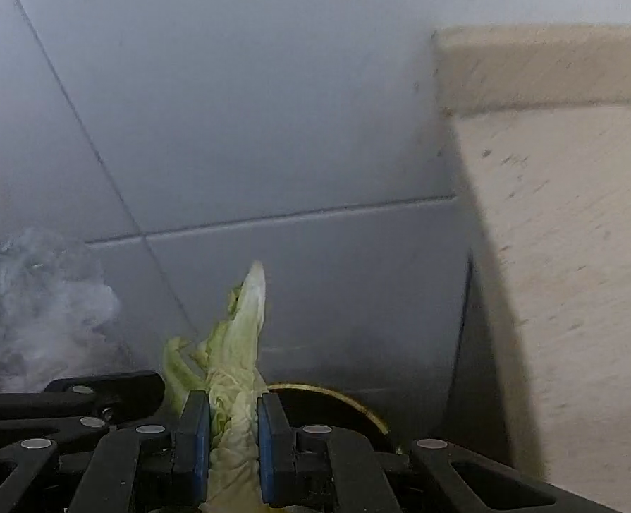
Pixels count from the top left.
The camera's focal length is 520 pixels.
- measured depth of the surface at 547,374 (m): 0.16
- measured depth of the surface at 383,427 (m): 0.43
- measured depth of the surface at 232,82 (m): 0.27
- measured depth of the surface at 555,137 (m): 0.24
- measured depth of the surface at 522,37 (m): 0.23
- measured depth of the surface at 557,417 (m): 0.15
